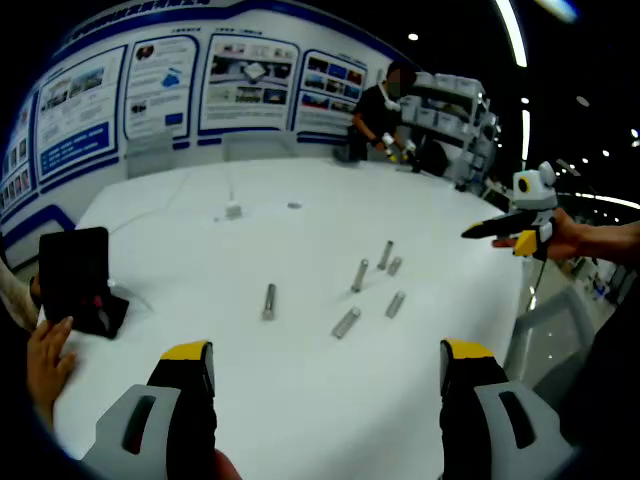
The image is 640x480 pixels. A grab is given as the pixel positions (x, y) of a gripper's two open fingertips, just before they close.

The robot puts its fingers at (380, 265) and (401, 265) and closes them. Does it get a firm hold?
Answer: No

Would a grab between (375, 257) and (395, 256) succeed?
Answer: Yes

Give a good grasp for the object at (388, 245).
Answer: [[374, 250], [396, 263]]

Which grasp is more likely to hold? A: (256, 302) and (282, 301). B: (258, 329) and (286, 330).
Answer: A

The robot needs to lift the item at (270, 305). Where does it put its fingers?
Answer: [[258, 300], [281, 302]]

